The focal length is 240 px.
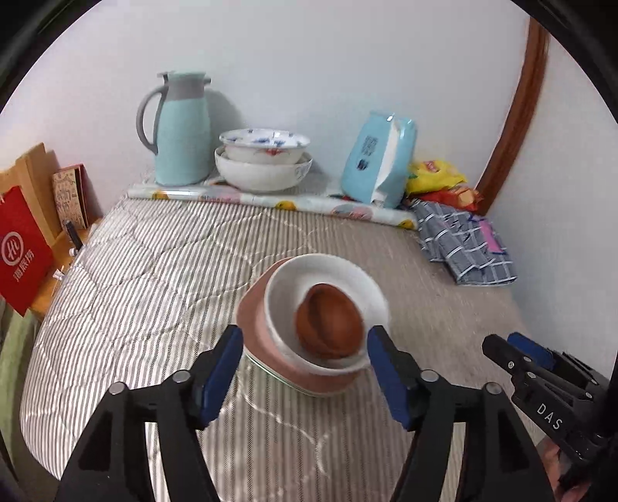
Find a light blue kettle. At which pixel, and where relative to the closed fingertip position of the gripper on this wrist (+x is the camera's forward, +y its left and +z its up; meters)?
(183, 138), offset (0.230, 0.231, 0.282)

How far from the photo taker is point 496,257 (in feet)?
1.371

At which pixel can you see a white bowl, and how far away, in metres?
(282, 294), 0.212 metres

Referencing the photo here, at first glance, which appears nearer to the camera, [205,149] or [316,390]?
[316,390]

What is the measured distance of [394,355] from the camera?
0.088 meters

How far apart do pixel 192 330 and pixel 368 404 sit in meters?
0.213

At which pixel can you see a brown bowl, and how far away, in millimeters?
[328, 321], 222 millimeters

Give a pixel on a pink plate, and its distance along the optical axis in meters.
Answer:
(255, 328), 0.212 meters

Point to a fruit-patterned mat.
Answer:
(270, 199)

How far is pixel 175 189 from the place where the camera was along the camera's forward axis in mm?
390

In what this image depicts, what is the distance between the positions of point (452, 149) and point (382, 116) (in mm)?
317

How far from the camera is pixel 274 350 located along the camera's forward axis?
7.93 inches

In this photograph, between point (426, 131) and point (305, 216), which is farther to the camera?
point (426, 131)

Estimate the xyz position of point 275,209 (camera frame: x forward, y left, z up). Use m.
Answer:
(0.424, 0.055, 0.109)

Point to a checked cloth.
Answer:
[464, 243]

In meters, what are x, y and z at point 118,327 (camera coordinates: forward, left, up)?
(0.219, 0.230, -0.072)

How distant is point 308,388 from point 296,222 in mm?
290

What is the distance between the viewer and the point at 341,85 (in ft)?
1.357

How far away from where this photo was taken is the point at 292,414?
0.669 ft

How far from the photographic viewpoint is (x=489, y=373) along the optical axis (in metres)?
0.259

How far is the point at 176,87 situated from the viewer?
29.0cm

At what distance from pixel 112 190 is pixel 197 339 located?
629mm

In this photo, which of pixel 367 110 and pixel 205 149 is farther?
pixel 367 110
